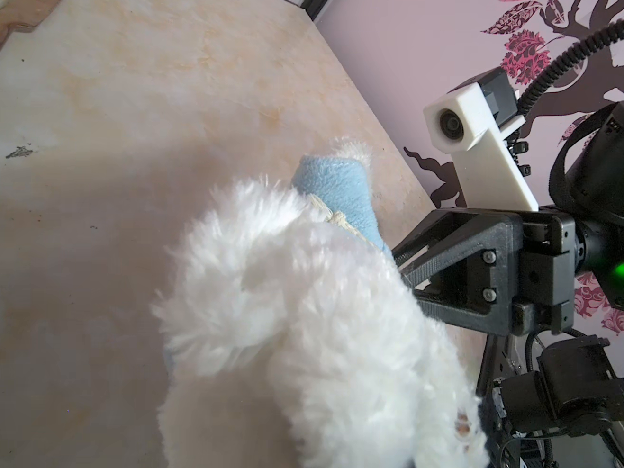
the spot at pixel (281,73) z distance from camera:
491 millimetres
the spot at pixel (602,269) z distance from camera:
217 millimetres
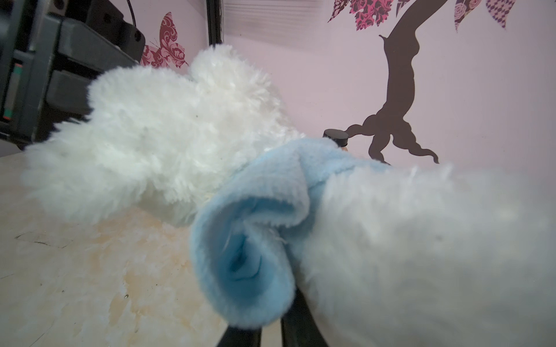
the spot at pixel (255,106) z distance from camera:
105 millimetres
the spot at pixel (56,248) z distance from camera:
242 millimetres
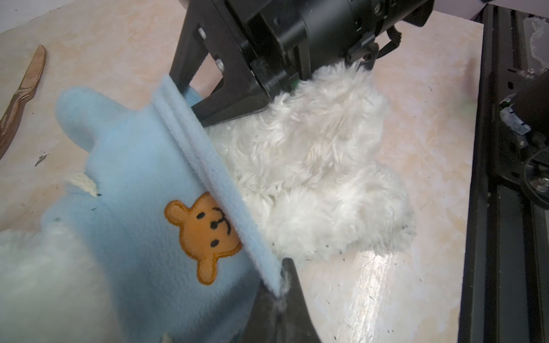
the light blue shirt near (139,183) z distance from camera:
121 millimetres
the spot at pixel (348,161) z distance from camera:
113 millimetres
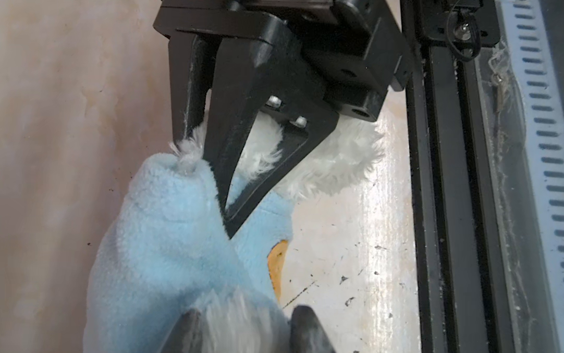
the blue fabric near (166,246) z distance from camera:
105 millimetres
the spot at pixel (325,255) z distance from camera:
286 millimetres
